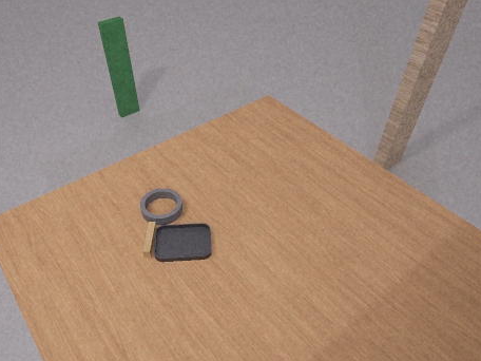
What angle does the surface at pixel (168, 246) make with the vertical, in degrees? About 90 deg
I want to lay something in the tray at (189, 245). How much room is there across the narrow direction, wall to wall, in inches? About 3 inches
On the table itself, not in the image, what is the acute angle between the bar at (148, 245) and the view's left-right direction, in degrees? About 90 deg
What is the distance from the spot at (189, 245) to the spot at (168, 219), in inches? About 3 inches
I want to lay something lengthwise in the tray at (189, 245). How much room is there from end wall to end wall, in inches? About 5 inches
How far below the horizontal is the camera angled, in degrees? About 44 deg
